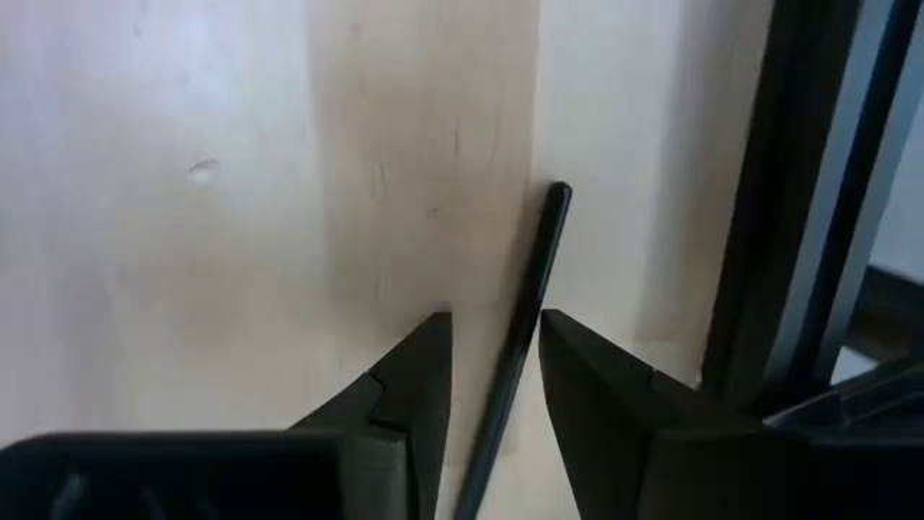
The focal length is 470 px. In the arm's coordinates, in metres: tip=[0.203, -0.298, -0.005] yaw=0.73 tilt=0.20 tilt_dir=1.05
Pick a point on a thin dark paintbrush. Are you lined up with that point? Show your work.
Thin dark paintbrush: pixel (533, 282)
Going straight down, the gripper lands at: (505, 339)
Error right in the image ≈ 0.005 m
Error up in the image ≈ 0.014 m
Image right, in the arm's axes = (cos(yaw), sin(yaw)) = (cos(0.73), sin(0.73)) = (0.745, 0.667)
Image up, in the arm's axes = (-sin(yaw), cos(yaw)) = (-0.667, 0.745)
Move = error right · image right + error up · image up = 0.005 · (0.745, 0.667) + 0.014 · (-0.667, 0.745) = (-0.006, 0.014) m
Goal = tip + move = (0.203, -0.298) + (-0.006, 0.014) = (0.197, -0.284) m
Distance to move = √((-0.006)² + 0.014²) = 0.015 m
Lined up (within 0.02 m)? 0.015 < 0.02, so yes
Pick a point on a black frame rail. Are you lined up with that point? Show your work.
Black frame rail: pixel (787, 217)
Going straight down, the gripper lands at: (505, 339)
Error right in the image ≈ 0.059 m
Error up in the image ≈ 0.029 m
Image right, in the arm's axes = (cos(yaw), sin(yaw)) = (cos(0.73), sin(0.73)) = (0.745, 0.667)
Image up, in the arm's axes = (-sin(yaw), cos(yaw)) = (-0.667, 0.745)
Move = error right · image right + error up · image up = 0.059 · (0.745, 0.667) + 0.029 · (-0.667, 0.745) = (0.025, 0.061) m
Goal = tip + move = (0.203, -0.298) + (0.025, 0.061) = (0.228, -0.237) m
Distance to move = √(0.025² + 0.061²) = 0.066 m
Lined up (within 0.02 m)? 0.066 ≥ 0.02, so no
